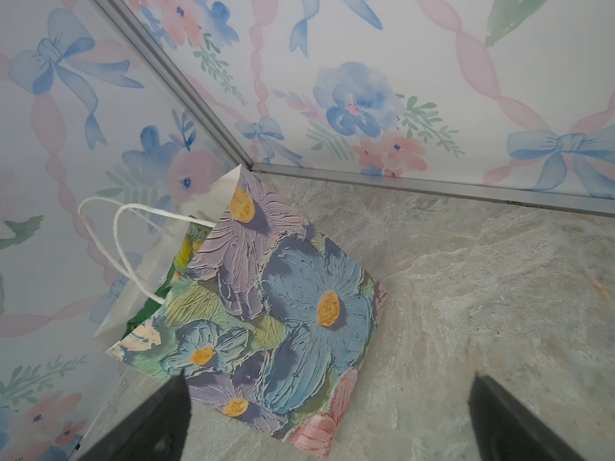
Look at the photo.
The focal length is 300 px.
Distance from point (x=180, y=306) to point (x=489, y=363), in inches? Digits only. 13.7
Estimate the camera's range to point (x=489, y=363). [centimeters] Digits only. 34.5
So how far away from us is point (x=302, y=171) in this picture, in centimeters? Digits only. 70.3
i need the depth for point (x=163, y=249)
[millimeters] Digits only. 389
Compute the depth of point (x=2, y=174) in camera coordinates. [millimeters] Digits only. 499
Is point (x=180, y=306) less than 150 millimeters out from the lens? no
